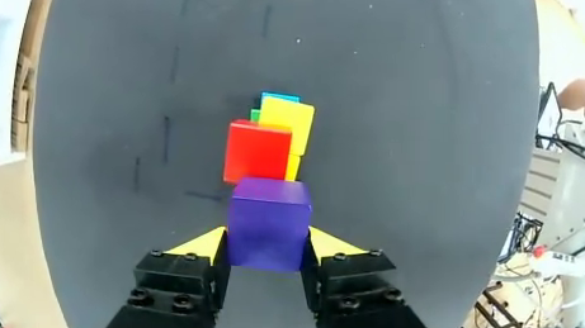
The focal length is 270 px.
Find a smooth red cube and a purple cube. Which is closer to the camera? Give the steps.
Smooth red cube: pixel (256, 152), depth ~ 12.7 cm
Purple cube: pixel (270, 209), depth ~ 9.7 cm
Compare the depths: 9.7 < 12.7
Answer: purple cube
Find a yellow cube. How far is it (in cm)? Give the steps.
Pixel: (279, 112)
Opposite edges: (259, 120), (308, 131)
Size in the image = sqrt((308 - 259)**2 + (131 - 120)**2) = 50 px
Real size ~ 3.0 cm
Distance = focal length * real size / size in the image = 270 * 3.0 / 50 = 16.2 cm
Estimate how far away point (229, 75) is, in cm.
24.3
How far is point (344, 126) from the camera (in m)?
0.240
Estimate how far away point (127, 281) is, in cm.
27.0
